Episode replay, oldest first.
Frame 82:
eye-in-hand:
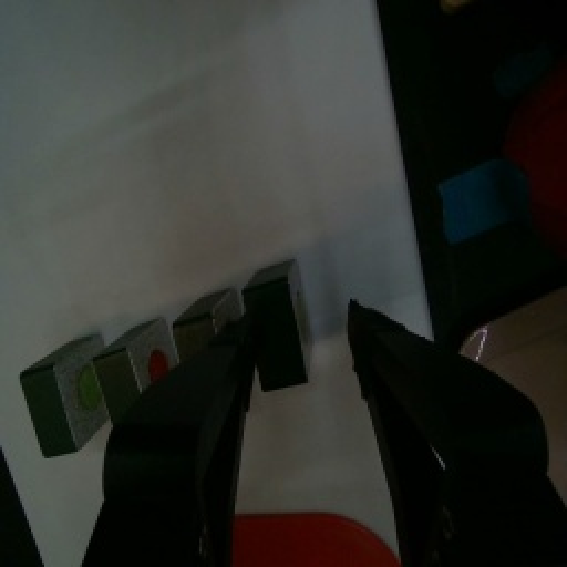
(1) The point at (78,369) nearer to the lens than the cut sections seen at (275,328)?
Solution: No.
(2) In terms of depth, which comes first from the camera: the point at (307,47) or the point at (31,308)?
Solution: The point at (307,47).
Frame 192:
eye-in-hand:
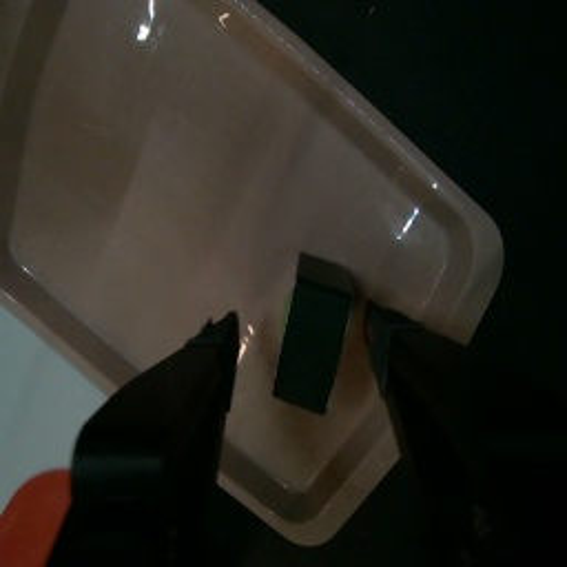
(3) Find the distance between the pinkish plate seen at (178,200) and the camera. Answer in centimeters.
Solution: 15.4 cm.
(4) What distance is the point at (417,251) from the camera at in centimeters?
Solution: 14.5 cm.
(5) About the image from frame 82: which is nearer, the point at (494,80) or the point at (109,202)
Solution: The point at (494,80).
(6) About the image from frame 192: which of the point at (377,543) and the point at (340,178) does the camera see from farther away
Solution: The point at (377,543).
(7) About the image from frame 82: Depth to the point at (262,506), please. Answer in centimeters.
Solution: 20.4 cm.
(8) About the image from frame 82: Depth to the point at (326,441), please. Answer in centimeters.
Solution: 19.4 cm.
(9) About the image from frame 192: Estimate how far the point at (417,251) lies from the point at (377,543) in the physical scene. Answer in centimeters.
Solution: 11.5 cm.
